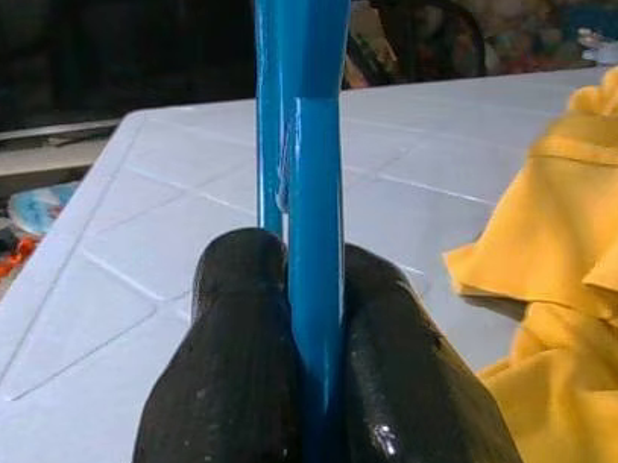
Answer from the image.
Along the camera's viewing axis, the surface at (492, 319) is 29.5 centimeters out.
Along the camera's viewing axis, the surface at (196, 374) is 6.3 centimeters out.
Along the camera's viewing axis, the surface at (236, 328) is 6.8 centimeters out.
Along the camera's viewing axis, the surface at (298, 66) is 7.7 centimeters out.
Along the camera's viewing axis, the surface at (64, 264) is 36.8 centimeters out.
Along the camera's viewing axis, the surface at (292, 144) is 7.7 centimeters out.
